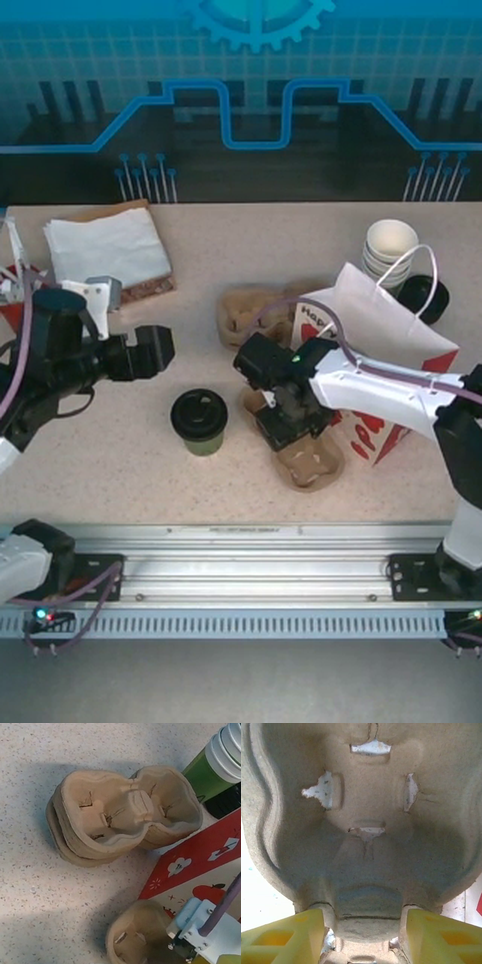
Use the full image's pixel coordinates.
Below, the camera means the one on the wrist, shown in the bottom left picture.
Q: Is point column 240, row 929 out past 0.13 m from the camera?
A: Yes.
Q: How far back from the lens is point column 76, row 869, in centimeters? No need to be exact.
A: The camera is 39 cm from point column 76, row 869.
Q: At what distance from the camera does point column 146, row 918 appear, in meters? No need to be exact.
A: Roughly 0.38 m.
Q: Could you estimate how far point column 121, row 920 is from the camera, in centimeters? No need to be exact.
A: Maybe 34 cm.
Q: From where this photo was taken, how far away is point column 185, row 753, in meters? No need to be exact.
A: Roughly 0.64 m from the viewpoint.
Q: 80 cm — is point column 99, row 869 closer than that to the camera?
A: Yes.
